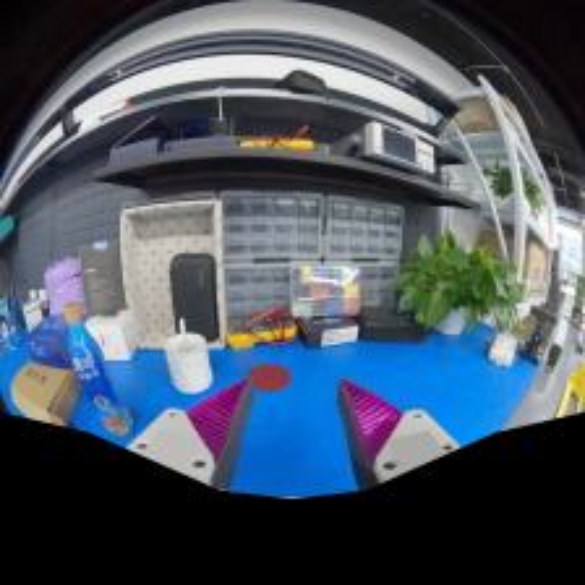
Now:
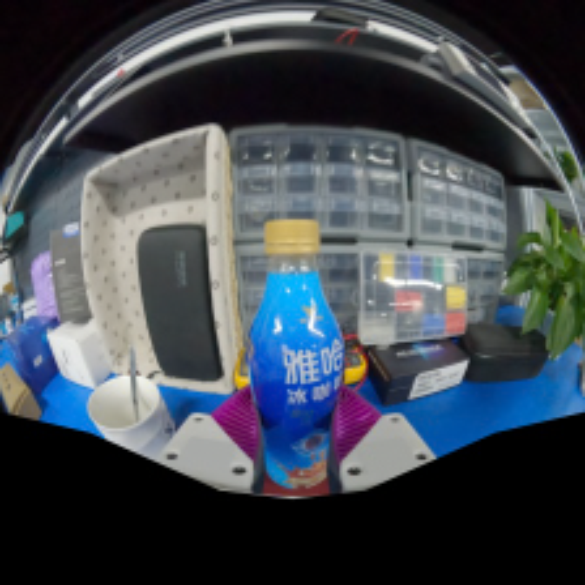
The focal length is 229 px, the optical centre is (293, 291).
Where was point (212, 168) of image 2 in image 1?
[219, 226]
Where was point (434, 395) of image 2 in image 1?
[338, 346]
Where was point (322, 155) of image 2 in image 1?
[273, 210]
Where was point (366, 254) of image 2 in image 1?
[295, 268]
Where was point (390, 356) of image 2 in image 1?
[309, 323]
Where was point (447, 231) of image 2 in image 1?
[350, 251]
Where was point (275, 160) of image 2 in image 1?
[245, 213]
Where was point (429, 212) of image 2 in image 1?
[336, 241]
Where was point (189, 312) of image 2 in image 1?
[203, 301]
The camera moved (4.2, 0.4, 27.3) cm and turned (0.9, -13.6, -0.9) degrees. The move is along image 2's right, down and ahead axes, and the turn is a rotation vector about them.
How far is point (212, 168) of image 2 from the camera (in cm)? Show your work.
In image 1: (219, 226)
Lens distortion: too large to triangulate
Estimated depth ≈ 21.4 cm
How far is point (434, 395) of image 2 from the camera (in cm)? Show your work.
In image 1: (338, 346)
Lens distortion: too large to triangulate
Estimated depth ≈ 25.4 cm
